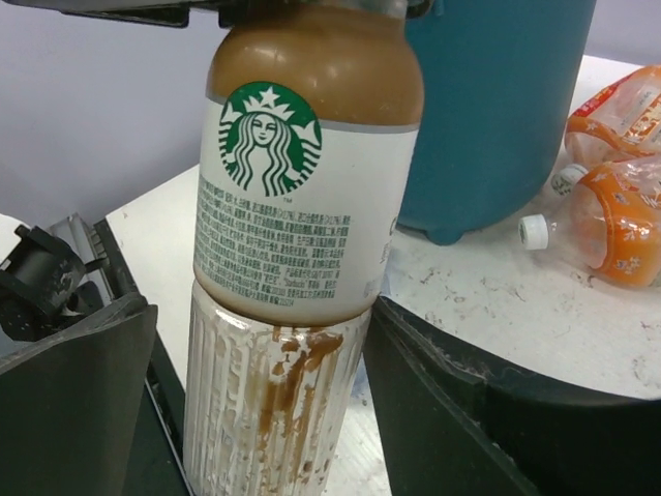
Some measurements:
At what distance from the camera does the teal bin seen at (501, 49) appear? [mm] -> The camera is 306mm from the teal bin.
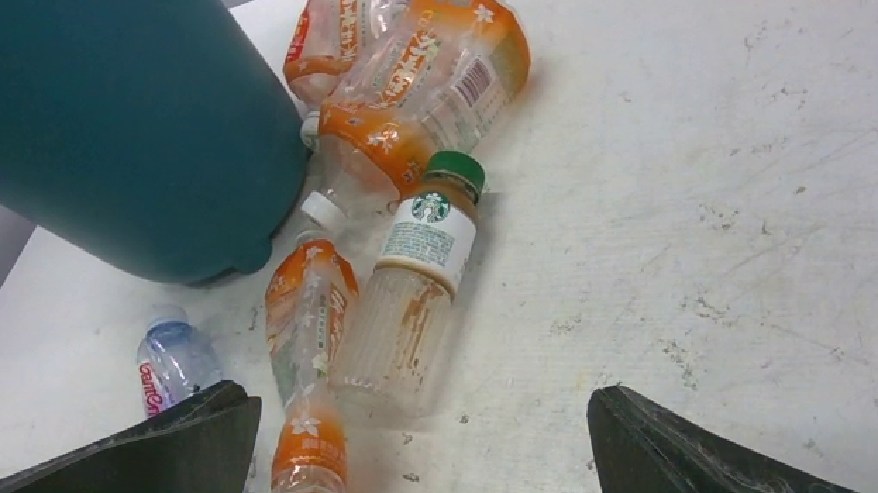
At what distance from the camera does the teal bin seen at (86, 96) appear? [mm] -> The camera is 349mm from the teal bin.
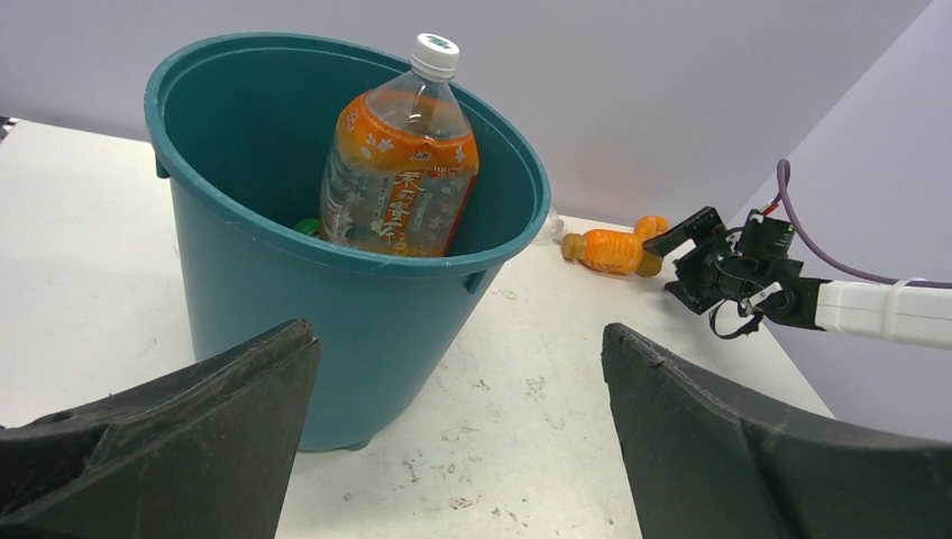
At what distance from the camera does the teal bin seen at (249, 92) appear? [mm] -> The camera is 350mm from the teal bin.
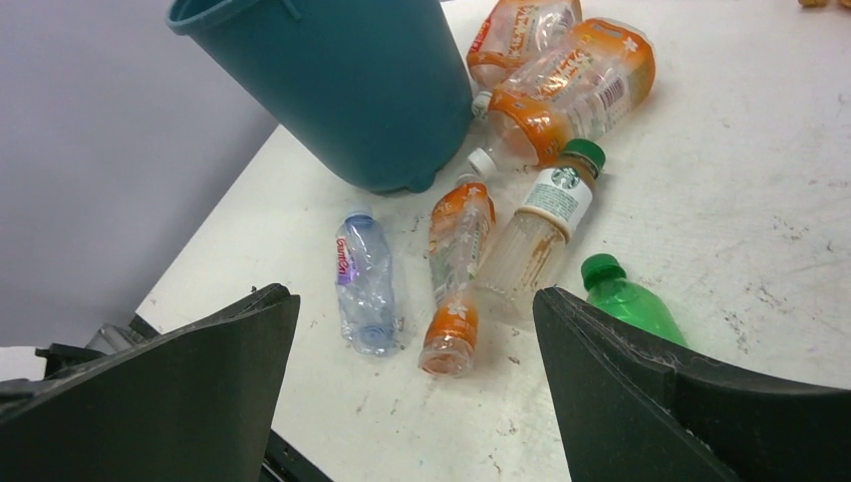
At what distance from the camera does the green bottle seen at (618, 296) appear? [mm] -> The camera is 304mm from the green bottle seen at (618, 296).
